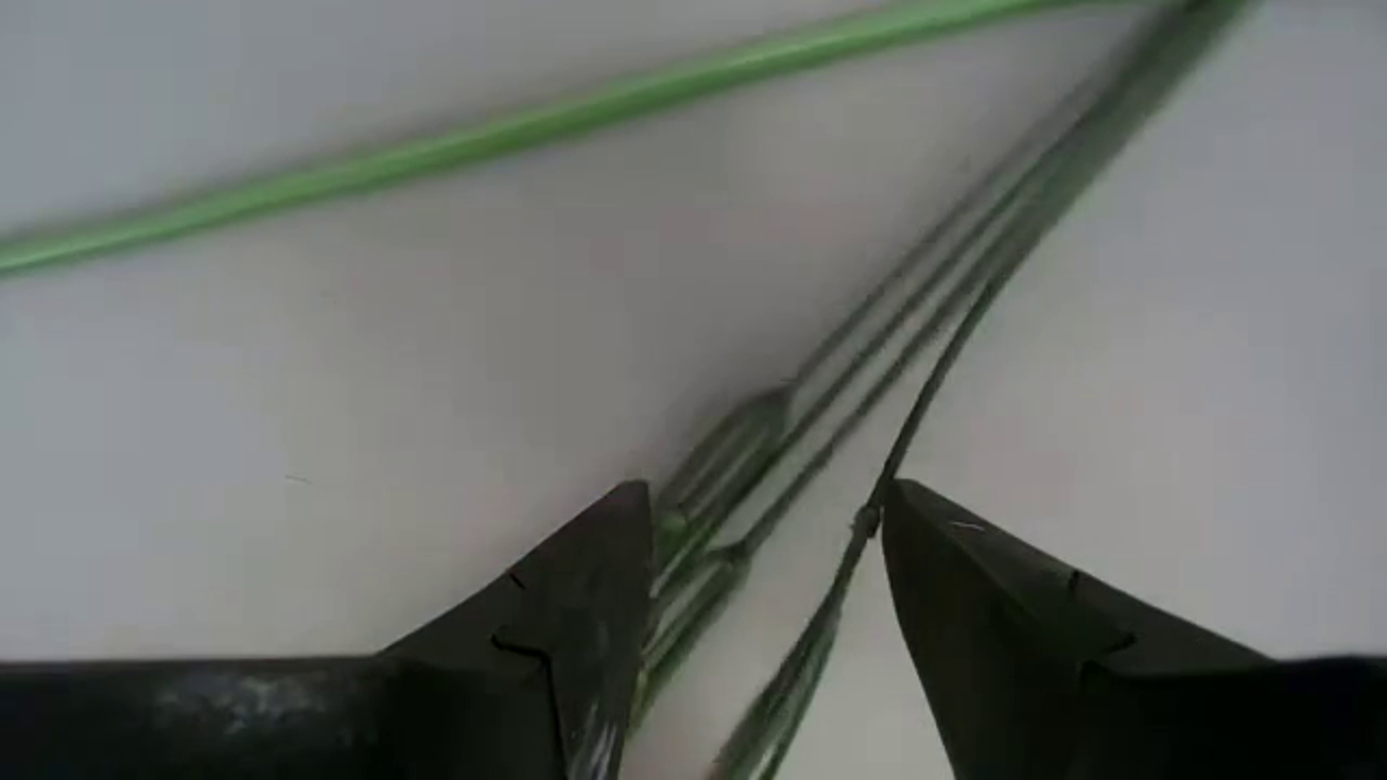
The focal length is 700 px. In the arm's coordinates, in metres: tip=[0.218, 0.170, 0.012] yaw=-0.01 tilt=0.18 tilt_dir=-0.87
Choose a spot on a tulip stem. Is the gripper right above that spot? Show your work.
Tulip stem: pixel (547, 124)
Going straight down, the gripper lands at: (746, 441)
Error right in the picture ~ -0.031 m
Error up in the picture ~ 0.055 m
Picture right, in the arm's axes = (cos(yaw), sin(yaw)) = (cos(-0.01), sin(-0.01)) = (1.000, -0.010)
Picture up, in the arm's axes = (-sin(yaw), cos(yaw)) = (0.010, 1.000)
Move = error right * picture right + error up * picture up = -0.031 * (1.000, -0.010) + 0.055 * (0.010, 1.000) = (-0.030, 0.055) m
Goal = tip + move = (0.218, 0.170) + (-0.030, 0.055) = (0.188, 0.225) m
Distance to move = sqrt((-0.030)**2 + 0.055**2) = 0.063 m
Lined up (within 0.02 m)? 0.063 >= 0.02, so no
